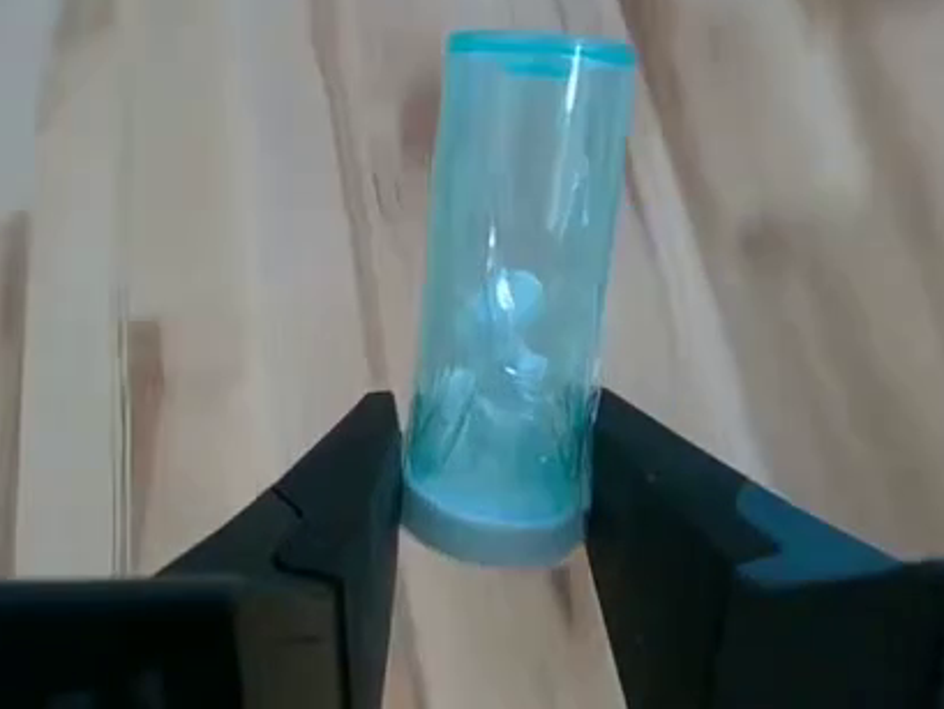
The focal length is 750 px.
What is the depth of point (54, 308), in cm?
26.0
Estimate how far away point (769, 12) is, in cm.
20.6
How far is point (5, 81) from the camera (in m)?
0.306
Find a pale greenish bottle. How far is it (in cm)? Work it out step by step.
Pixel: (538, 86)
Opposite edges: (483, 563), (544, 33)
Size in the image = √((544 − 483)² + (563 − 33)²) = 533 px
Physical size ≈ 6.2 cm
Distance = focal length × physical size ÷ size in the image = 750 × 6.2 ÷ 533 = 8.7 cm
